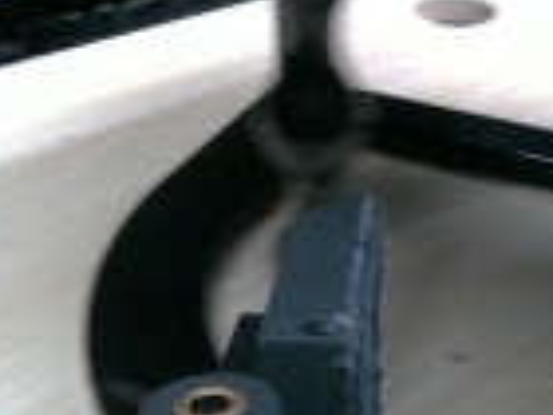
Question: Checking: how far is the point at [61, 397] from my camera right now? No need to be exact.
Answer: The z-distance from the camera to the point at [61, 397] is 28 centimeters.

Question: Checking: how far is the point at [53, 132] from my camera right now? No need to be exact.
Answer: The z-distance from the camera to the point at [53, 132] is 41 centimeters.

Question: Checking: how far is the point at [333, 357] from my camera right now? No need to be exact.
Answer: The z-distance from the camera to the point at [333, 357] is 8 centimeters.

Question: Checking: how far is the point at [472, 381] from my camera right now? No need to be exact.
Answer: The z-distance from the camera to the point at [472, 381] is 27 centimeters.

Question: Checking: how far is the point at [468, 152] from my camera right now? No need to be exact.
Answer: The z-distance from the camera to the point at [468, 152] is 36 centimeters.

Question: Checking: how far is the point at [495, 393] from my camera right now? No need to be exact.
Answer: The z-distance from the camera to the point at [495, 393] is 26 centimeters.

